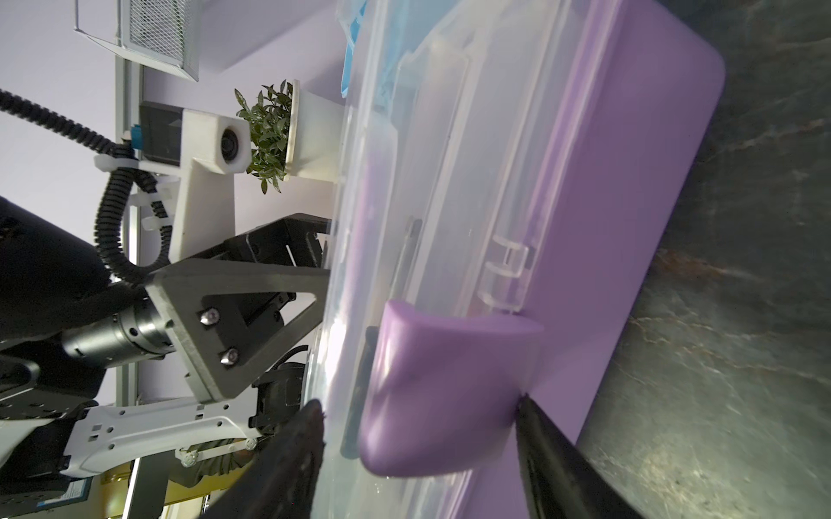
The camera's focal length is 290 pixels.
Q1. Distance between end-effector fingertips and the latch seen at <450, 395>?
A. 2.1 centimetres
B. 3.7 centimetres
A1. A. 2.1 centimetres

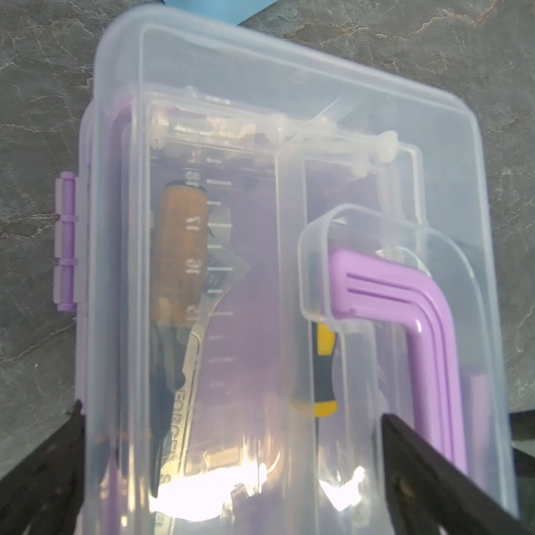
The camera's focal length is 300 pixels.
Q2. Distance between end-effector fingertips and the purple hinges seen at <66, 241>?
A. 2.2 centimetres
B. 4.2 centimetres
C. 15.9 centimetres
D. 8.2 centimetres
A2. D. 8.2 centimetres

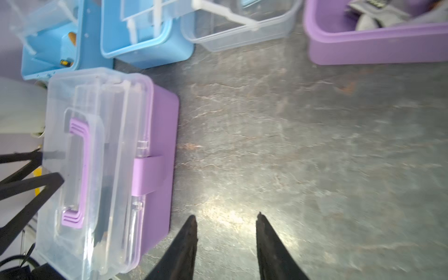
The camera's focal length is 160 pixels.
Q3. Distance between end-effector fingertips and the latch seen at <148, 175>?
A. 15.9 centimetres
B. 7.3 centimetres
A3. A. 15.9 centimetres

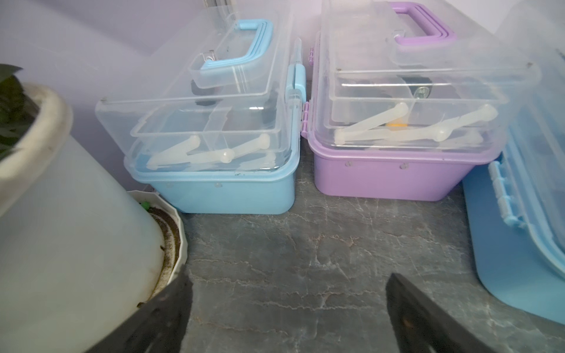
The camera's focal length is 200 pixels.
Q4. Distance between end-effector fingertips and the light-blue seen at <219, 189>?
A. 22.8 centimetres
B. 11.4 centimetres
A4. B. 11.4 centimetres

